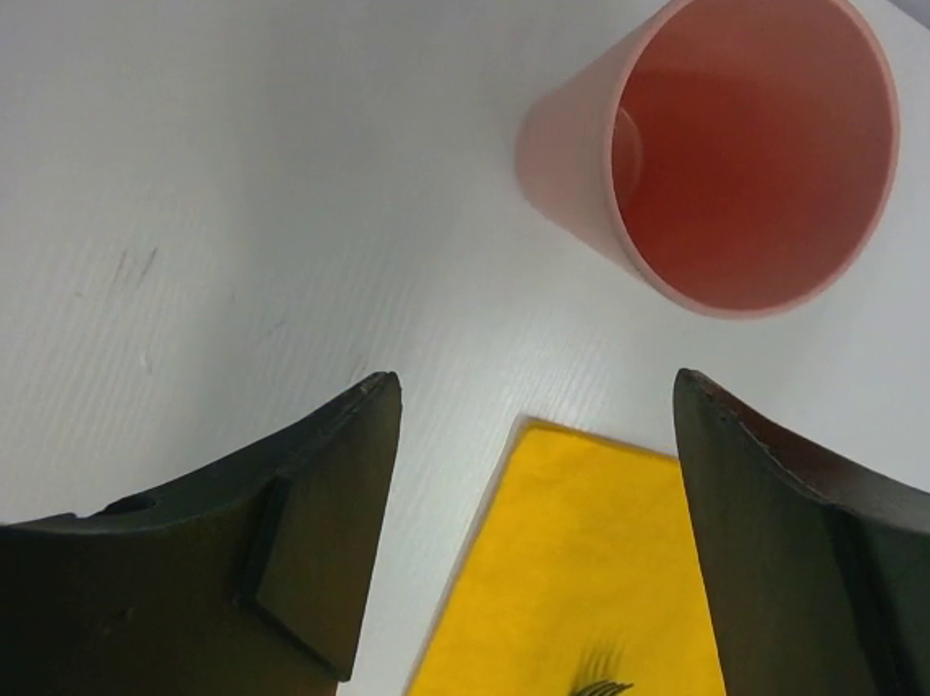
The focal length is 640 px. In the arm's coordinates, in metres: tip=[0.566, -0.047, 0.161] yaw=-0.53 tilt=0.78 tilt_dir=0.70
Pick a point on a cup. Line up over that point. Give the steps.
Cup: at (735, 142)
Where the gripper would land: (439, 306)
Gap right in the image ~ 0.091 m
Gap up in the image ~ 0.064 m
Image right, in the arm's axes = (cos(yaw), sin(yaw)) = (cos(-0.53), sin(-0.53)) = (0.863, -0.506)
Image up, in the arm's axes = (-sin(yaw), cos(yaw)) = (0.506, 0.863)
Move = gap right * image right + gap up * image up = 0.091 * (0.863, -0.506) + 0.064 * (0.506, 0.863) = (0.111, 0.009) m
New position = tip + move = (0.566, -0.047) + (0.111, 0.009) = (0.677, -0.038) m
Distance to move = sqrt(0.111**2 + 0.009**2) = 0.111 m
Already lined up (within 0.02 m)? 0.111 >= 0.02, so no
